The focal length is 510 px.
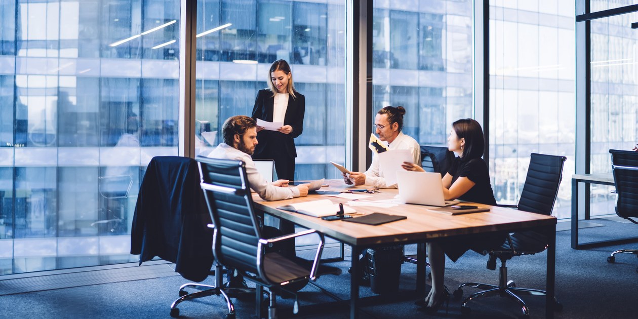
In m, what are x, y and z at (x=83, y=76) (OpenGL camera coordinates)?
(-1.86, 0.66, -4.07)

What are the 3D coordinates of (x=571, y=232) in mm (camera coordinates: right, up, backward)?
(2445, -702, -4977)

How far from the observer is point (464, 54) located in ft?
18.7

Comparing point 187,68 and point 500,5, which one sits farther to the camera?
point 500,5

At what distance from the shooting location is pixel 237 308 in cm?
326

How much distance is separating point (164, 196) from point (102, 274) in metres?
1.41

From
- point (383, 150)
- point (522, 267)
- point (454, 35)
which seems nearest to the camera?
point (383, 150)

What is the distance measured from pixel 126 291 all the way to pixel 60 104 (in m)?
1.57

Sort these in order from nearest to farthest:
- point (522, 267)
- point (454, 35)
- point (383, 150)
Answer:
point (383, 150), point (522, 267), point (454, 35)

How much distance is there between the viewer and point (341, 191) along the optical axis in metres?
3.47

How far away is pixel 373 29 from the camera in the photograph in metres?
5.12

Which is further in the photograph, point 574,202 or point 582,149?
point 582,149

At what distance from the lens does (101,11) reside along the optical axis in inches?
161

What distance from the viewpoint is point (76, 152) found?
13.4ft

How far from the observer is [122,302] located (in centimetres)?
335

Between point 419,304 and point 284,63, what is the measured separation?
2061mm

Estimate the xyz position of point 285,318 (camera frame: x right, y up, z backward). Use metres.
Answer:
(-0.20, -0.94, -3.04)

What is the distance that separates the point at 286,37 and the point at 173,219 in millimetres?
2385

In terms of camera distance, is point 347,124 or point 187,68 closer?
point 187,68

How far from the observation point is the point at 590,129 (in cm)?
657

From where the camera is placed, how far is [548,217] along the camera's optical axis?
8.20ft

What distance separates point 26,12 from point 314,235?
10.2 feet

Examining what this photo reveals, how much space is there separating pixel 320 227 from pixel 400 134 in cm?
175
